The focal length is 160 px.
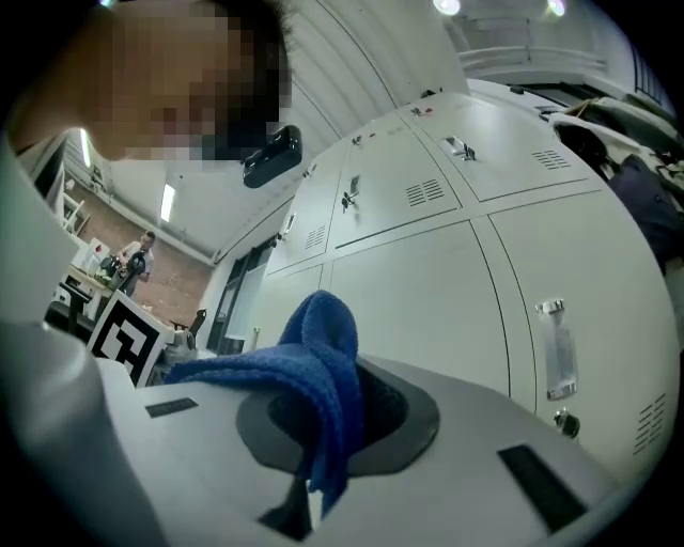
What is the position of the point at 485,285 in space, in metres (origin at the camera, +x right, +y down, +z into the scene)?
(0.175, 0.016, 0.160)

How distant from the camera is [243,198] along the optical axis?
8.436 feet

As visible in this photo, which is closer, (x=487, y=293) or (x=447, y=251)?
(x=487, y=293)

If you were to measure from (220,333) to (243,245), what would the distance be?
205.6 centimetres

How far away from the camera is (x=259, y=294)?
1.618ft

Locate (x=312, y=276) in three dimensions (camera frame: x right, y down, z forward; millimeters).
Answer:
(-70, 8, 363)

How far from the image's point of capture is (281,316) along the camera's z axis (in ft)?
1.204

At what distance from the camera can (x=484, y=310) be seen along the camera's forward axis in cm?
15.0

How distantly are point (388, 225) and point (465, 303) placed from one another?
0.192 m

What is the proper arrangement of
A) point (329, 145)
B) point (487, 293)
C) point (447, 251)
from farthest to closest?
point (329, 145) → point (447, 251) → point (487, 293)

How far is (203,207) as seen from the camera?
264.2 centimetres

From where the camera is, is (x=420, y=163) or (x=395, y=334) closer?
(x=395, y=334)

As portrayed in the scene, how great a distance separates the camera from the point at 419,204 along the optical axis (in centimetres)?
27.4

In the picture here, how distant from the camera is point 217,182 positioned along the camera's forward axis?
2.202 metres

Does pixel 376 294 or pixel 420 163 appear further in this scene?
pixel 420 163

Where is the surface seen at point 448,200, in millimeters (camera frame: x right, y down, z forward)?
(185, -128, 240)

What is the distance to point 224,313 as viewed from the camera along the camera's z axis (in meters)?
3.138

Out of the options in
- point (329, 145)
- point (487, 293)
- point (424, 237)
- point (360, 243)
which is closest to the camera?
point (487, 293)

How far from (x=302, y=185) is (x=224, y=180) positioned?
2.597 m

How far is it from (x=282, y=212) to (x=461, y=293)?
294.3 cm

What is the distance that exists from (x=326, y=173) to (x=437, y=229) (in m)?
0.594

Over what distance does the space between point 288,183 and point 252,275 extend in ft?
6.648

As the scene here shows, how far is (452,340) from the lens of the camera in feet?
0.522
